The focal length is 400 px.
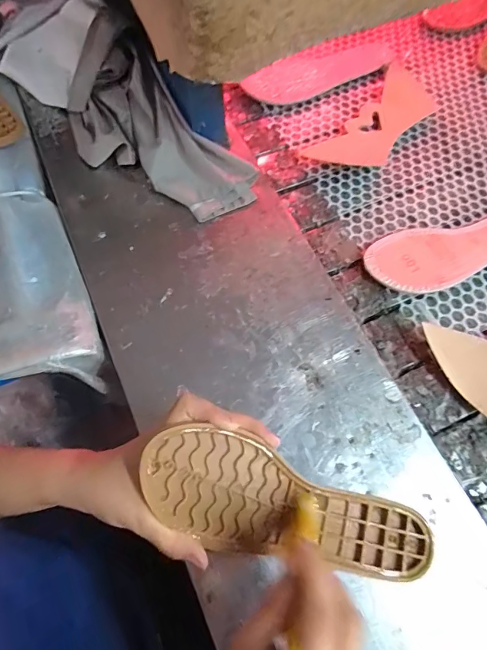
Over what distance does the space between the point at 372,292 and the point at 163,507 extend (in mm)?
307

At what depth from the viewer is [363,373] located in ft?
1.248

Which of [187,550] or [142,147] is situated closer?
[187,550]

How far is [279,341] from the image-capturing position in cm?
39.2

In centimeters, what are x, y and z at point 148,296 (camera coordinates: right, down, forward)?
(-9.9, -3.0, 41.4)

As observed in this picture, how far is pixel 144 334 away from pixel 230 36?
28.4 cm

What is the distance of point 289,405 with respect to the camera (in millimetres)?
370

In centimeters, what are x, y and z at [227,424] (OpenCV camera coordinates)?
(-1.2, 7.4, 29.3)

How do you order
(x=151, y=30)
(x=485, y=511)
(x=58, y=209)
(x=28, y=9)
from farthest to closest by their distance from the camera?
(x=28, y=9), (x=58, y=209), (x=151, y=30), (x=485, y=511)

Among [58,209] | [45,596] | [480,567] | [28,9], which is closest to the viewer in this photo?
[45,596]

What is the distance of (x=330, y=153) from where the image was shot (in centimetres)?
51.6

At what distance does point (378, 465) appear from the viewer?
1.144 ft

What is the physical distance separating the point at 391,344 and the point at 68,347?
0.327 m

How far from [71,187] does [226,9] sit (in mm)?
256

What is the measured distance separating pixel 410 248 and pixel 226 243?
20.9cm

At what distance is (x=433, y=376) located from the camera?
40.4cm

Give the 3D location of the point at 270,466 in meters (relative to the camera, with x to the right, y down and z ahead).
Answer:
(0.022, 0.112, 0.315)

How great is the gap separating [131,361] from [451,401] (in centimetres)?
31.8

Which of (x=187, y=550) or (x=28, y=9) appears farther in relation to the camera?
(x=28, y=9)

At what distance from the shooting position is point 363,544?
0.314 metres

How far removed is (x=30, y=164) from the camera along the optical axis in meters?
0.486

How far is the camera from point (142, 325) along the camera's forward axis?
1.319ft
